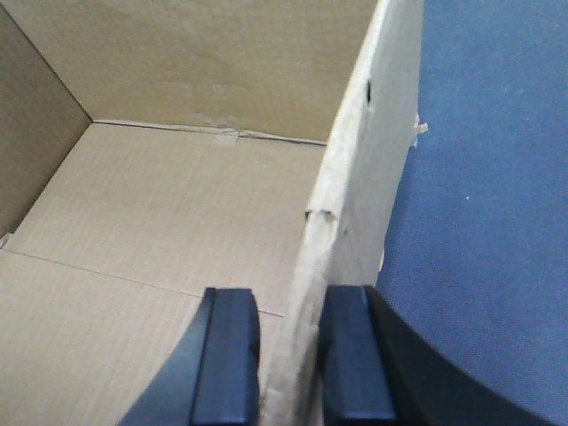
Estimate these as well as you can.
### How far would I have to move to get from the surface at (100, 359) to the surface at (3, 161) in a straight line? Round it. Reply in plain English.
It comes to 19 centimeters.

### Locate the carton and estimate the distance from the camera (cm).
(178, 204), 36 centimeters

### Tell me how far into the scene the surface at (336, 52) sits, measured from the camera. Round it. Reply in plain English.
Estimated at 28 centimeters.

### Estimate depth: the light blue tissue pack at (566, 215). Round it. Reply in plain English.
No light blue tissue pack in view, so I can't say.

